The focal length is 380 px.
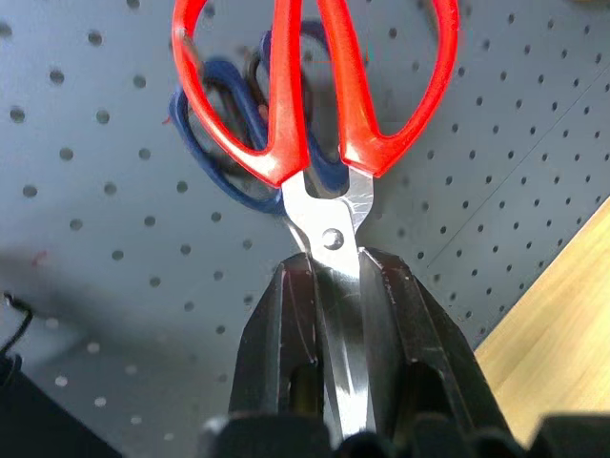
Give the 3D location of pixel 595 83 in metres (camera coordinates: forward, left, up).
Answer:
(0.270, -0.212, 0.109)

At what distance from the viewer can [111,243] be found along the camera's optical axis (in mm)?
191

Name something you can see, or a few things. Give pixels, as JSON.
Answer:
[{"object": "blue-handled scissors", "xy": [214, 144]}]

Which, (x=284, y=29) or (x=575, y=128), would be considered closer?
(x=284, y=29)

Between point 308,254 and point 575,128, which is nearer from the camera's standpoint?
point 308,254

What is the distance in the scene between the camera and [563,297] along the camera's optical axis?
0.905 feet

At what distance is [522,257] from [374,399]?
0.855 ft

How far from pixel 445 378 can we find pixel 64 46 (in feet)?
0.638

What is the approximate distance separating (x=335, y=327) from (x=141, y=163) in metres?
0.136

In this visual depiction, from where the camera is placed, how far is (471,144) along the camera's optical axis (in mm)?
246

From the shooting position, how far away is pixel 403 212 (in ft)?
0.794

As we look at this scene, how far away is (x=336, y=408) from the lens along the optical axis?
0.098 m

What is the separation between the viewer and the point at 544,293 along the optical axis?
287mm

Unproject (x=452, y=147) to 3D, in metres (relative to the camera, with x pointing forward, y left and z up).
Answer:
(0.242, -0.095, 0.055)

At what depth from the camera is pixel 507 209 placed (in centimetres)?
27.3

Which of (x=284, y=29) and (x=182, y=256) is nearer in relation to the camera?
(x=284, y=29)

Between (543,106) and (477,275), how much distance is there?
0.421 ft

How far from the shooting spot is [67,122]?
0.170m
